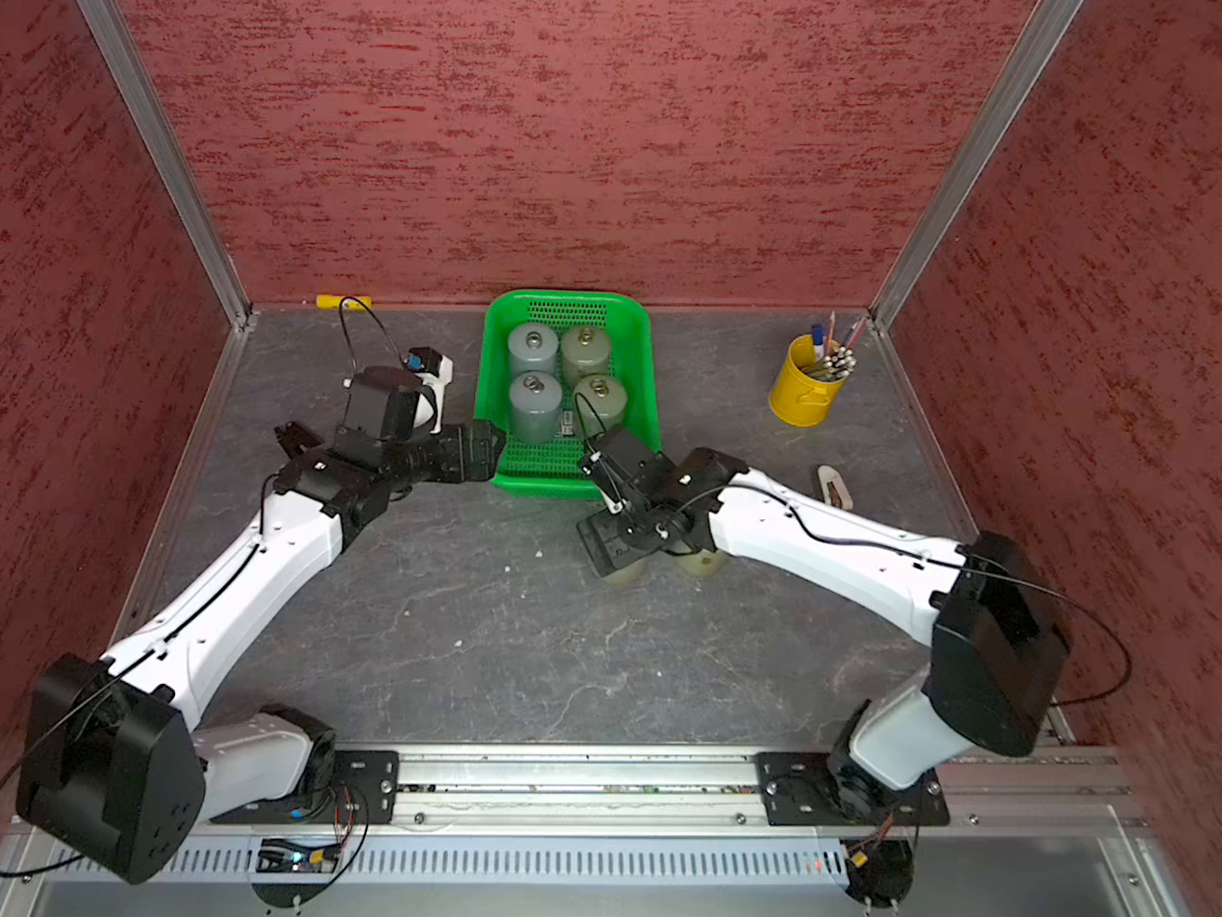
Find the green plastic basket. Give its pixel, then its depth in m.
(625, 317), 1.111 m
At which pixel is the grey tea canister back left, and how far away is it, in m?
(532, 347), 1.059 m
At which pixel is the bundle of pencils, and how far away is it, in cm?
(832, 361), 94.1 cm
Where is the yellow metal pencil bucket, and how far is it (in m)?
(798, 397), 1.018 m
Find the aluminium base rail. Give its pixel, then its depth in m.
(635, 818), 0.744 m
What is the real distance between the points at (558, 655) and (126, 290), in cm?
76.5
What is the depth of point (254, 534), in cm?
51.9
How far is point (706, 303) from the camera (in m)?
1.276
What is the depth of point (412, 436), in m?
0.686
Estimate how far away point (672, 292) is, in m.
1.241
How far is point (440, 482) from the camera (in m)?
0.733
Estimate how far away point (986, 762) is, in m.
0.790
